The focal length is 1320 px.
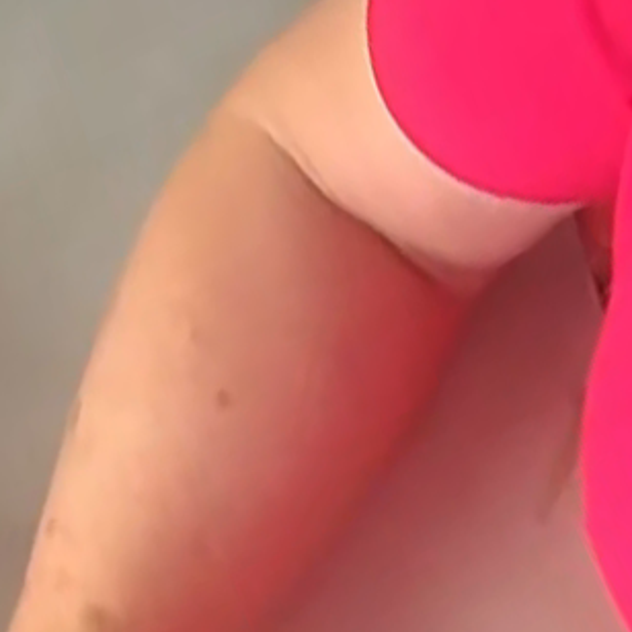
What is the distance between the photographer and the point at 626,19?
297 millimetres

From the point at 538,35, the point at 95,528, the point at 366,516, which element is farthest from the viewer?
the point at 366,516

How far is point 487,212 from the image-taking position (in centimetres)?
39.9

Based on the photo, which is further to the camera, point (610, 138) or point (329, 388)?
point (329, 388)

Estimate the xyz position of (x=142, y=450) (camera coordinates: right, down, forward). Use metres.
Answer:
(-0.048, 0.038, 0.369)

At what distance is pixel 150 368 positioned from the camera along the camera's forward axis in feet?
1.236

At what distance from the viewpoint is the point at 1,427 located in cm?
43.8

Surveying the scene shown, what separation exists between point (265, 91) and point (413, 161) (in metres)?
0.051

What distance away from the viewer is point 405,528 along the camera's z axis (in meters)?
0.415

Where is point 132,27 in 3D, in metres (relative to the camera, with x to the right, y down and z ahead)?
(-0.072, -0.113, 0.509)

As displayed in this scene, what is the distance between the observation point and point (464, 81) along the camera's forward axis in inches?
13.38

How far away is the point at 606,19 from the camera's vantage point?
11.94 inches

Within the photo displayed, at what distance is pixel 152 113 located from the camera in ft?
1.658

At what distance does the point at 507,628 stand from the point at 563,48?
187 mm

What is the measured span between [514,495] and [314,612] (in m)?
0.078

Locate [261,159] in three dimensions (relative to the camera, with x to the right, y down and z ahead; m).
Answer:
(-0.016, -0.046, 0.390)

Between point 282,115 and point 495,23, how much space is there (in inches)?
3.36

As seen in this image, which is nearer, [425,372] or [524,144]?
[524,144]

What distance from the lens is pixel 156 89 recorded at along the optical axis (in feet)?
1.667

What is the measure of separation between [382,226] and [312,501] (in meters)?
0.085

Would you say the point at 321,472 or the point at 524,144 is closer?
the point at 524,144

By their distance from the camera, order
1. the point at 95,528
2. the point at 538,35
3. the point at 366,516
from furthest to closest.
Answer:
the point at 366,516 → the point at 95,528 → the point at 538,35

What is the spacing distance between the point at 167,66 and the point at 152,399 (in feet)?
0.599
